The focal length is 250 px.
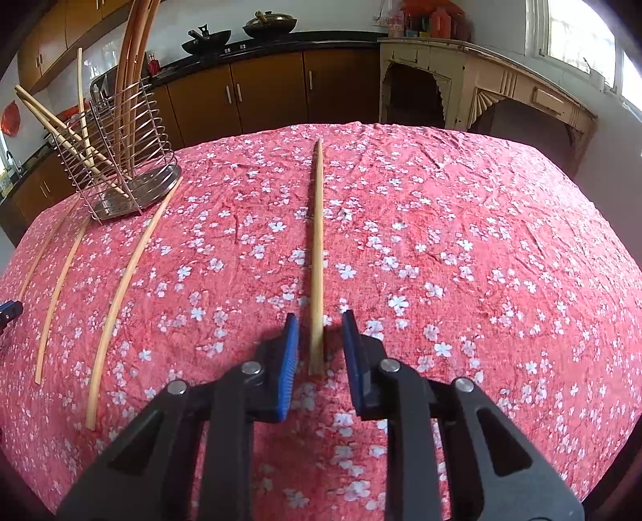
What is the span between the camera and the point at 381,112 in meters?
1.125

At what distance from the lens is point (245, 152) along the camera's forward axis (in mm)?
273

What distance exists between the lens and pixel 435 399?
66 mm

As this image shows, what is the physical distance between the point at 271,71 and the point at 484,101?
1.017 m

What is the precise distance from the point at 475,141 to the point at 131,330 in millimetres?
489

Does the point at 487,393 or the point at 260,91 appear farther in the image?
the point at 260,91

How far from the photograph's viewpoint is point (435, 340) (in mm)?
119

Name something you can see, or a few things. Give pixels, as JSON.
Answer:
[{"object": "steel wire holder", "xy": [120, 160]}]

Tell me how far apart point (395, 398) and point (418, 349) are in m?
0.061

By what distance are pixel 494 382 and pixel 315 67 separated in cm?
138.6

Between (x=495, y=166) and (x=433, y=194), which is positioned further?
(x=495, y=166)

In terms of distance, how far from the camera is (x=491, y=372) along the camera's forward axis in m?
0.102

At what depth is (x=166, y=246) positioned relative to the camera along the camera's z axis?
0.176 metres

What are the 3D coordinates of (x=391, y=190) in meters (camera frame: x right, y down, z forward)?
(0.065, -0.064, 0.210)

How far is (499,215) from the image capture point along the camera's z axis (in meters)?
0.185

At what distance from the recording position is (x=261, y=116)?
1.164 m

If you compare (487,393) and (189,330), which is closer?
(487,393)

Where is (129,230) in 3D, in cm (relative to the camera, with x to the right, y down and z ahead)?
(-19.6, -3.2, 19.6)
